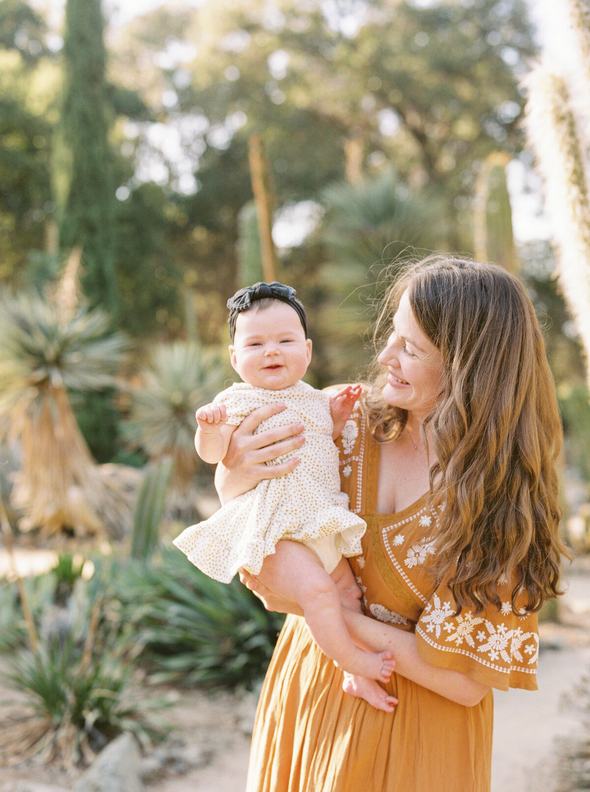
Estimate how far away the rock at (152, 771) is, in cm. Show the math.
Opposite edges: (151, 755), (151, 781)
Real span ≈ 16.2 cm
Span in the image = 781 − 755 = 26 px
Focal length ≈ 640 px
Distance from the camera = focal length × real span / span in the image = 640 × 16.2 / 26 = 398.8 cm
